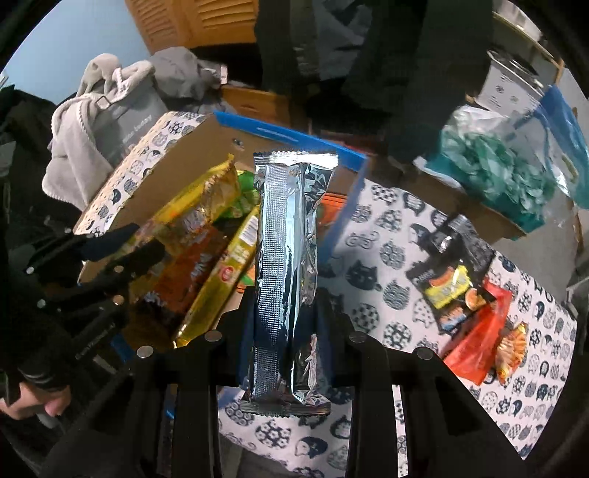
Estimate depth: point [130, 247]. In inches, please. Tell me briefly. Estimated at 5.9 in.
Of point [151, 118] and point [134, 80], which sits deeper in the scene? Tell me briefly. I'd go with point [151, 118].
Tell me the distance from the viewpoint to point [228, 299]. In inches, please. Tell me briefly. Looks like 10.3 in.
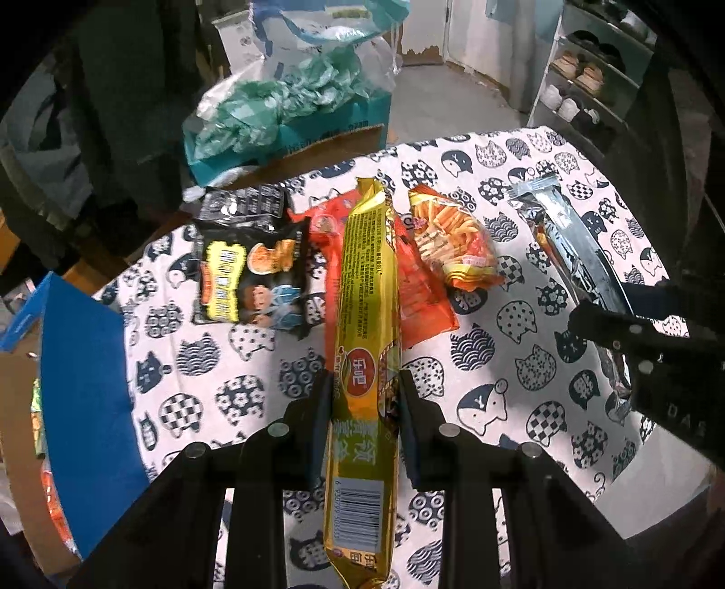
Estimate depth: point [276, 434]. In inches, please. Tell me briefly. Estimated at 3.1 in.
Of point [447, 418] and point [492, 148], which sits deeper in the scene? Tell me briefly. I'd go with point [492, 148].
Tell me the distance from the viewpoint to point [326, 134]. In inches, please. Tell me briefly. Looks like 15.2 in.
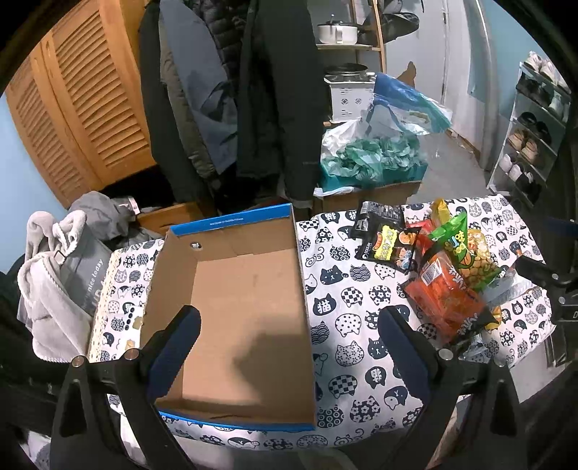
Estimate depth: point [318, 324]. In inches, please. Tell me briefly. Estimated at 13.0 in.
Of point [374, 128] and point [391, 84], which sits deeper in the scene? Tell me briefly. I'd go with point [374, 128].
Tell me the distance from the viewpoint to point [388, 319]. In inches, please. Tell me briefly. Looks like 3.6 in.
